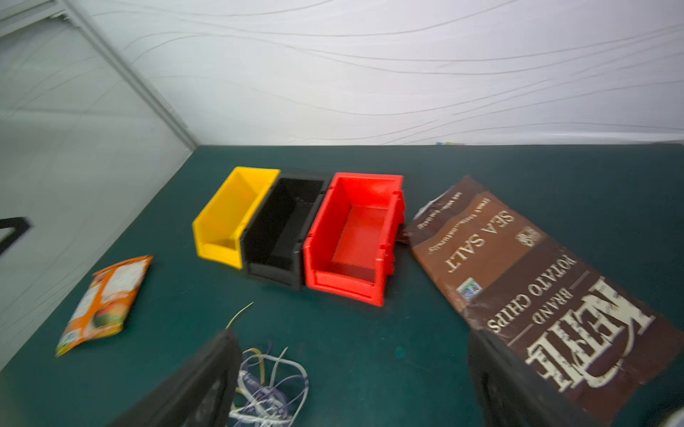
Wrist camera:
Q: I'd like the distance from the camera to the black bin at [271, 241]. Use a full sentence.
A: The camera's distance to the black bin at [271, 241] comes out to 467 millimetres.
Q: How far is it, along the gripper's heading, from the fingertips to the red bin at [352, 233]? Use a full sentence.
A: Depth-wise, along the approach, the red bin at [352, 233] lies in front of the fingers by 314 millimetres.
Q: Does the black bin at [271, 241] appear on the right-hand side relative to the gripper?
A: No.
Q: Could you tell me how far to the left or right the red bin at [352, 233] is from the fingers? Use a full sentence.
A: The arm's lateral step to align the jaws with the red bin at [352, 233] is 1 millimetre right.
